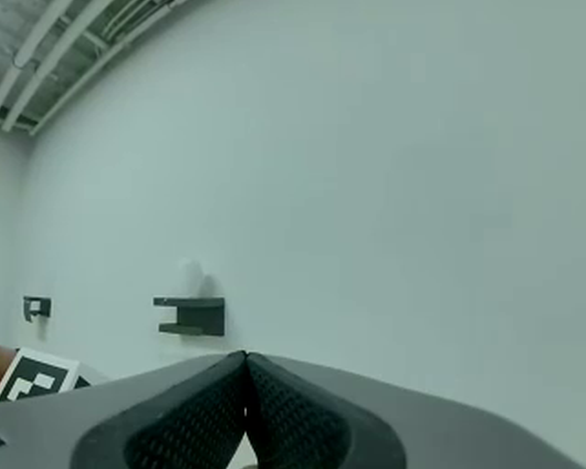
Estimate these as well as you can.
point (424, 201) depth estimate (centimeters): 51.0
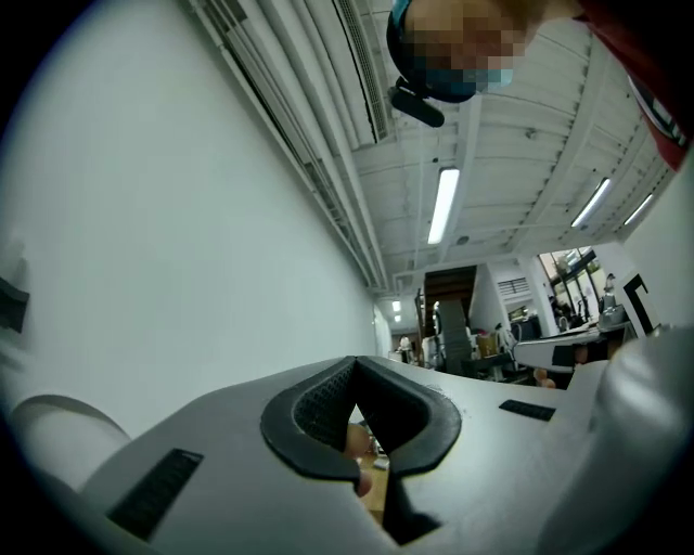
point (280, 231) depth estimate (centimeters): 100.5
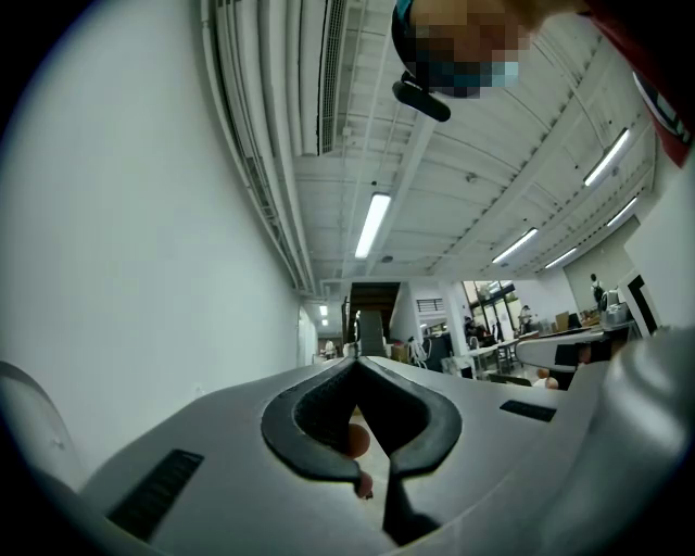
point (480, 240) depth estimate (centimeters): 240.6
